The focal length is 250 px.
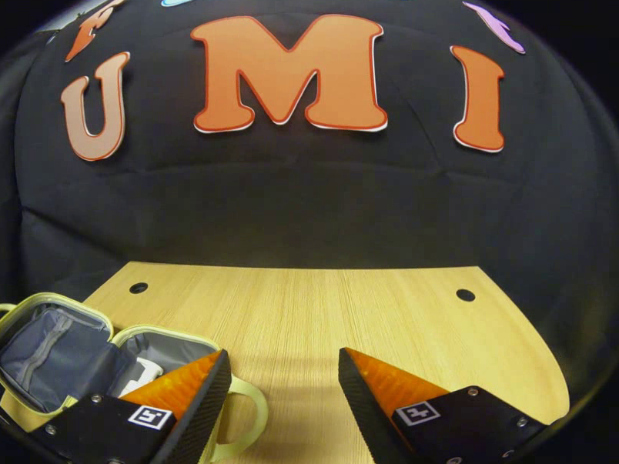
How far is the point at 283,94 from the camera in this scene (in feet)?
1.227

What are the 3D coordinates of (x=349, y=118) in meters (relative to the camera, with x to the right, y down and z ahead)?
(0.077, -0.231, 0.398)

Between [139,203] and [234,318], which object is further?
[139,203]

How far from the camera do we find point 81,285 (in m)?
0.524

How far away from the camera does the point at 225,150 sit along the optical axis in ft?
1.411

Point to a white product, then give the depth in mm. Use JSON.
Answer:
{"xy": [139, 375], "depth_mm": 259}

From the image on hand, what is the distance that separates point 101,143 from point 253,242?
0.467 meters

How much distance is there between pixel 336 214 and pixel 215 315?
33.7 centimetres

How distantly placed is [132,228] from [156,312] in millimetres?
260

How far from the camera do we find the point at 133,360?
0.277 meters

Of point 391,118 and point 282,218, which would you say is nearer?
point 391,118

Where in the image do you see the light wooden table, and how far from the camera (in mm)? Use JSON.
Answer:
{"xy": [306, 309], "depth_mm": 470}

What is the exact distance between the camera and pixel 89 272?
535 millimetres

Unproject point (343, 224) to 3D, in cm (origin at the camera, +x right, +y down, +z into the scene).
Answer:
(7.4, -1.9, 52.7)

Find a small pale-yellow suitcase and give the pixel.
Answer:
(49, 352)

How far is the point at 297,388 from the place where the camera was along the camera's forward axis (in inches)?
11.60

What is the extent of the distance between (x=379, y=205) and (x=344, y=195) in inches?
3.11

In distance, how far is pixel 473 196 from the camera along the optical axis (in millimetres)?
481

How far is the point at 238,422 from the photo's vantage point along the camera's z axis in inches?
8.86

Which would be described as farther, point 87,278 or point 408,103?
point 87,278
